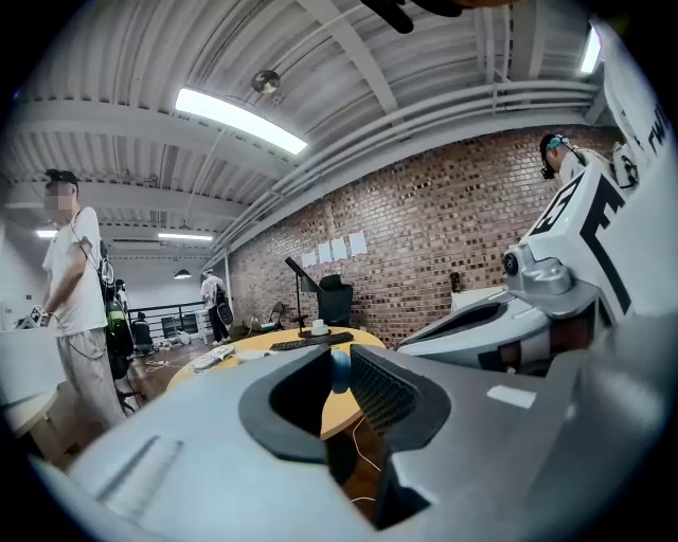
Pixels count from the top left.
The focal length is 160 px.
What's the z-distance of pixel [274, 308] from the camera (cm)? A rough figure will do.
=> 302 cm
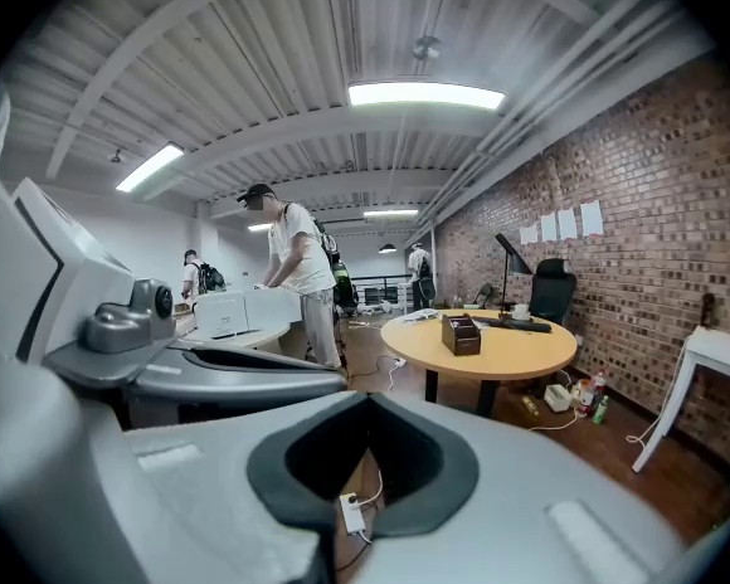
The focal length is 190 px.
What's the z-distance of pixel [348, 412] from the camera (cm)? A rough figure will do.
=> 9 cm
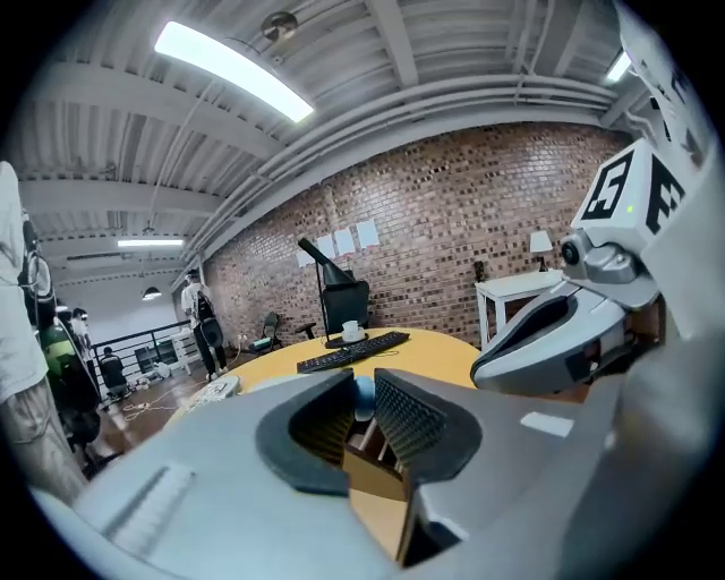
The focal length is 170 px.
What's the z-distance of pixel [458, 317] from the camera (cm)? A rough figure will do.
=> 162 cm
